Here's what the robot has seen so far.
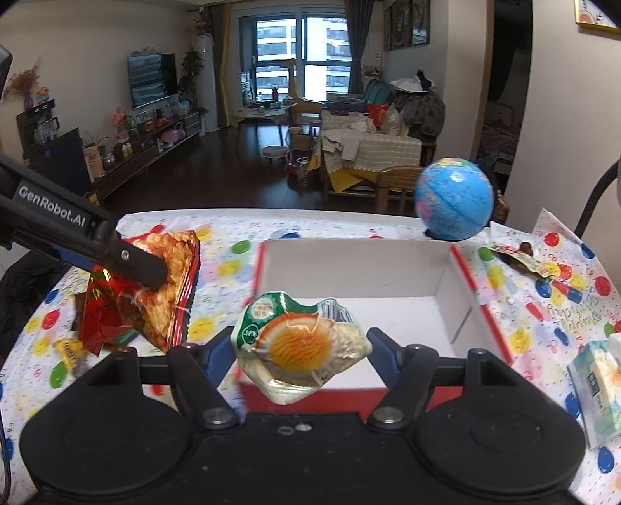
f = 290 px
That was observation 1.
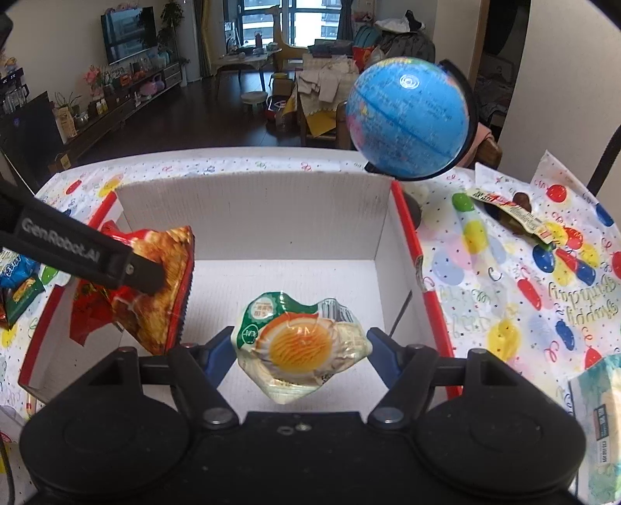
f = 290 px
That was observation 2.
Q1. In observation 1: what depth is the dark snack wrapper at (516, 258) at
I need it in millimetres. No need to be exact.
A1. 490 millimetres

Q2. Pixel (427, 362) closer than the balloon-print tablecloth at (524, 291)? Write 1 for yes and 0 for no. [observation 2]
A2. 1

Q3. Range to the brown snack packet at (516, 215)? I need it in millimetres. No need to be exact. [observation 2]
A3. 341 millimetres

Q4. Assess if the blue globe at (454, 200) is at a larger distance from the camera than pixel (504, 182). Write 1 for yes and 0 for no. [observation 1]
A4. 0

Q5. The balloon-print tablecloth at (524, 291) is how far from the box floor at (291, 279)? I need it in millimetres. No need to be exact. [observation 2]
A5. 289 millimetres

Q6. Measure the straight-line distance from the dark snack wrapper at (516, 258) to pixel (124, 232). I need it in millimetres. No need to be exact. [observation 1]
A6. 916 millimetres

